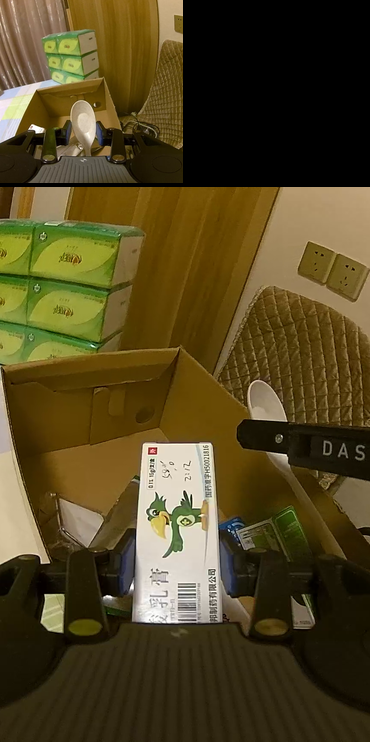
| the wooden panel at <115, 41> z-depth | 0.584 m |
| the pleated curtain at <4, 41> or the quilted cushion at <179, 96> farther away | The pleated curtain |
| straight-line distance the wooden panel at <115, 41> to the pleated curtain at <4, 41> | 1.342 m |
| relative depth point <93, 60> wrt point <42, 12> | -0.604 m |
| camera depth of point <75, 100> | 0.364 m |
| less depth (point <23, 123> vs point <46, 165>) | Point <46, 165> |
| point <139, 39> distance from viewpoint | 0.593 m |
